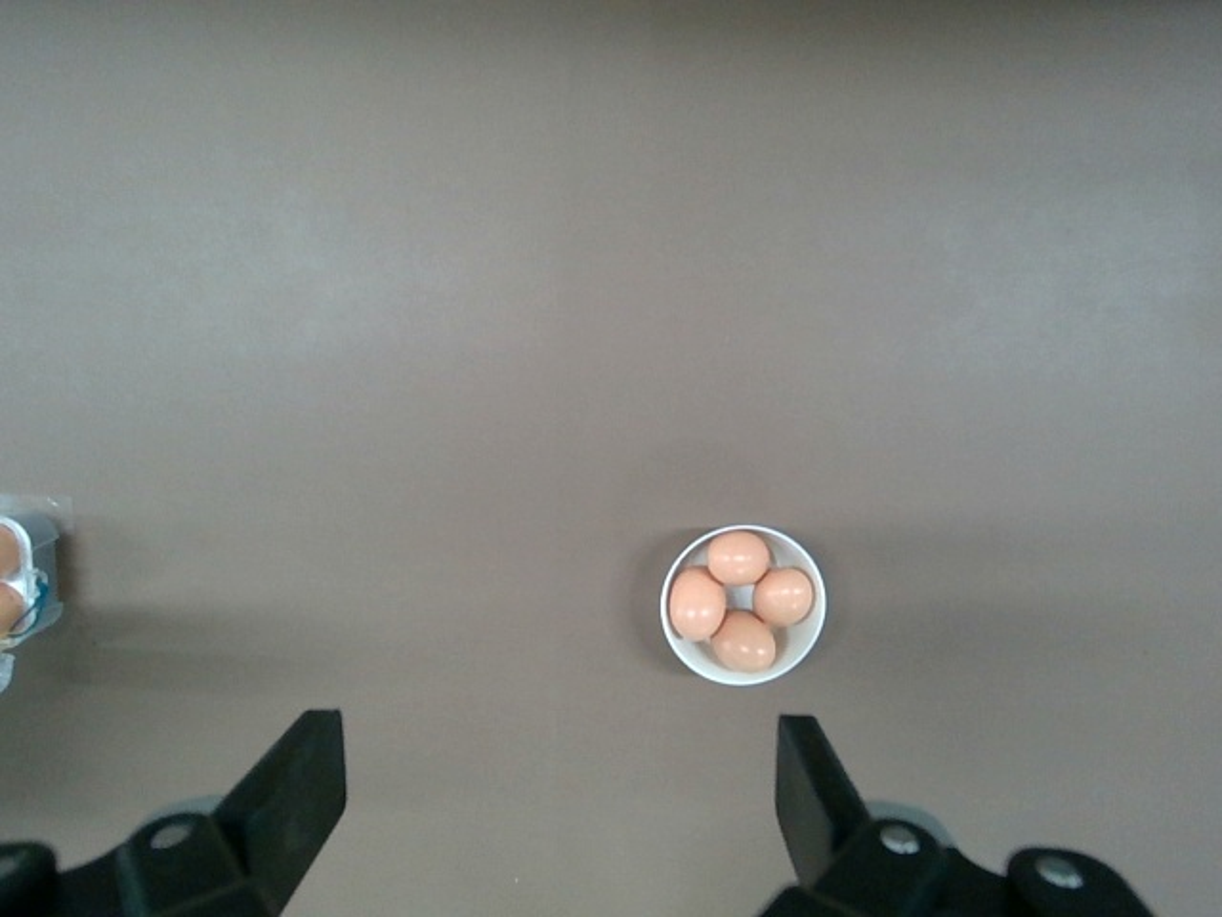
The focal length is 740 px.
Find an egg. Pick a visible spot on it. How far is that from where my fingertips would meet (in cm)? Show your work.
Where the fingertips would meet: pixel (567, 730), depth: about 16.4 cm
Egg: pixel (697, 597), depth: about 52.9 cm
Forward = object depth - fingertip depth = 52.9 - 16.4 = 36.5 cm
Right of the fingertips: about 7.0 cm
Down from the fingertips: about 3.7 cm
Total distance = sqrt(forward^2 + right^2 + down^2) = sqrt(36.5^2 + 7.0^2 + 3.7^2) = 37.3 cm
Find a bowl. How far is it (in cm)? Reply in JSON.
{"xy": [795, 640], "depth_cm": 54.2}
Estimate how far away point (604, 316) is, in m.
0.550
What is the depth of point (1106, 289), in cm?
54.8
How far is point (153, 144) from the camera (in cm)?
53.3
